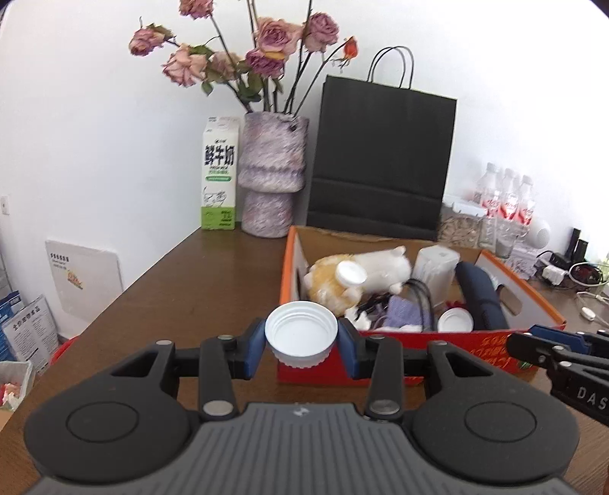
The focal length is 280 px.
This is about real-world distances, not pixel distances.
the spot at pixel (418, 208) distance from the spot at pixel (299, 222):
24.6 centimeters
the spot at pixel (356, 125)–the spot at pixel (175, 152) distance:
43.6 centimeters
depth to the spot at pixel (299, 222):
59.5 centimeters
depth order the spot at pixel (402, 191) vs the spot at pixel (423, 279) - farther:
The spot at pixel (402, 191)
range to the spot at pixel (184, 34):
49.6 centimeters
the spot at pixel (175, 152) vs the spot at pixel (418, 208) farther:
The spot at pixel (175, 152)
